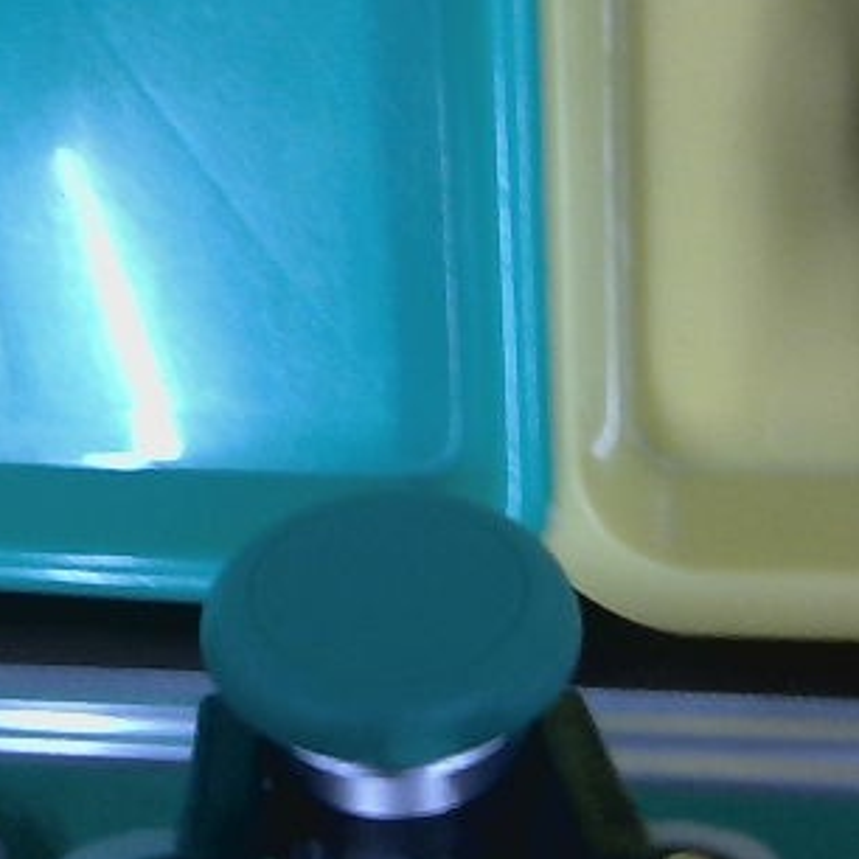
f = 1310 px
To pick up the green-capped button @ <391, 630>, how wide is it across?

Around 4.0 cm

